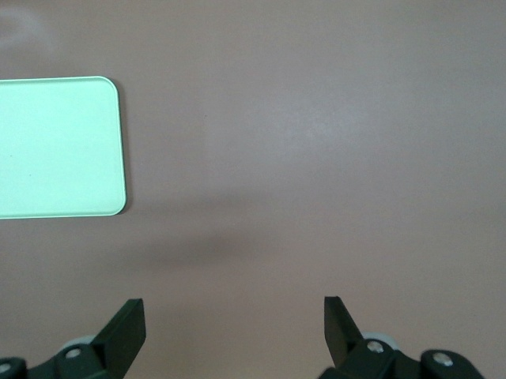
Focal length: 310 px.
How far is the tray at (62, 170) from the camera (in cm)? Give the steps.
True span ≈ 26.7 cm
Opposite edges: (59, 78), (63, 216)
Apparent span = √((63 - 59)² + (216 - 78)²) = 138 px
Depth = focal length × true span / apparent span = 310 × 26.7 / 138 = 60.0 cm
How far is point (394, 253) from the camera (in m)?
0.60
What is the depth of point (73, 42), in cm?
57.2
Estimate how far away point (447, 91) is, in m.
0.56
